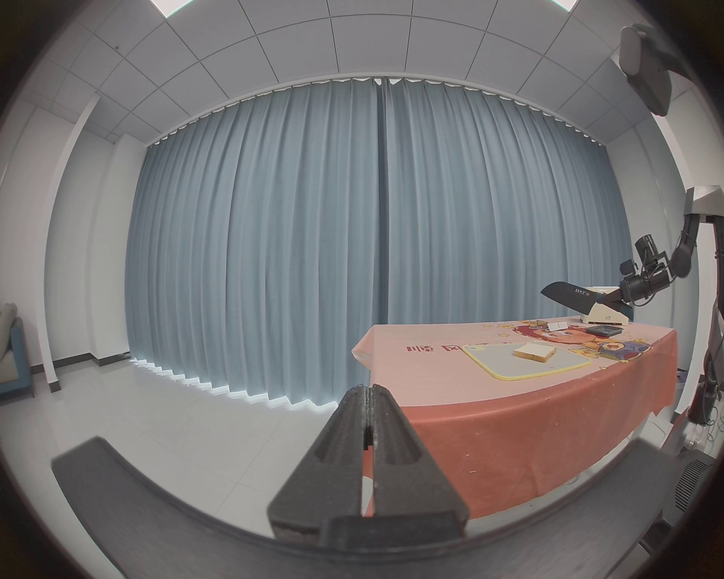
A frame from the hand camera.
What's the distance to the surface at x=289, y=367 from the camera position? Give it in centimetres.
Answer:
Its depth is about 133.9 centimetres.
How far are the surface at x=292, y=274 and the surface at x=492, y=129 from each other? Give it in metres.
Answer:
Somewhere around 2.104 metres.
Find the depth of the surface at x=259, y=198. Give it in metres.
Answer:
That's 1.337 metres.
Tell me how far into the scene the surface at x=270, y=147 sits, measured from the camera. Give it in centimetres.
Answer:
Looks like 133.0 centimetres.
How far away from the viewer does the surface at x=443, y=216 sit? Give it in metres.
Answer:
1.256 metres from the camera.
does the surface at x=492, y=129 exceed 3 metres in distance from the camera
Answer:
no
